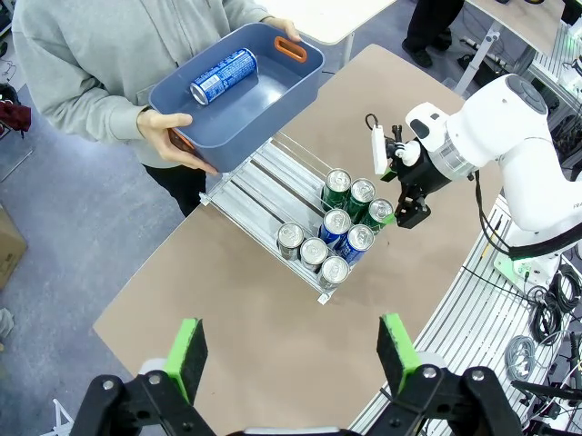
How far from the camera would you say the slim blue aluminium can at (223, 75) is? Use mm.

556

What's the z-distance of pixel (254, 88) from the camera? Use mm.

606

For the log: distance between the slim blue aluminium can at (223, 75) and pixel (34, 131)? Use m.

2.348

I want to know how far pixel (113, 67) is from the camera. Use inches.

19.1

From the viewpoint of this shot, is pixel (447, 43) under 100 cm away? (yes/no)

no

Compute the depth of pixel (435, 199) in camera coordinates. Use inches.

31.0

